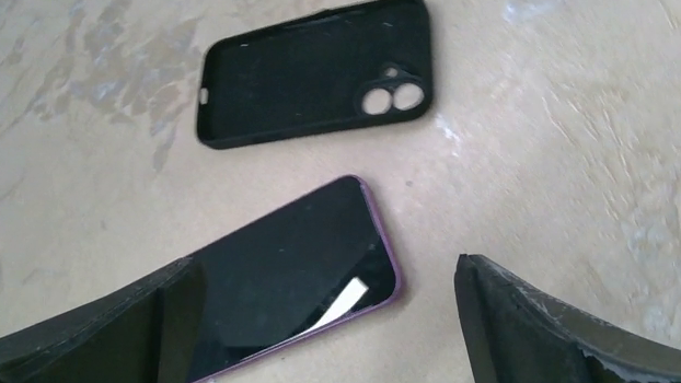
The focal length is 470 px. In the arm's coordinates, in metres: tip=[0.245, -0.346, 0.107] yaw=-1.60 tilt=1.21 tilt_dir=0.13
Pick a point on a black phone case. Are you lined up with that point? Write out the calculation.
Black phone case: pixel (289, 76)
Spot straight below the gripper: (411, 298)
Offset right in the image ≈ -0.068 m
Offset up in the image ≈ 0.135 m
Image right, in the arm's axes = (cos(yaw), sin(yaw)) = (cos(-1.60), sin(-1.60)) = (-0.029, -1.000)
Image up, in the arm's axes = (-sin(yaw), cos(yaw)) = (1.000, -0.029)
Move = offset right × image right + offset up × image up = -0.068 × (-0.029, -1.000) + 0.135 × (1.000, -0.029) = (0.137, 0.064) m
New position = tip + move = (0.245, -0.346) + (0.137, 0.064) = (0.382, -0.282) m
Length of the move = √(0.137² + 0.064²) = 0.151 m
Lined up (within 0.02 m)? 0.151 ≥ 0.02, so no
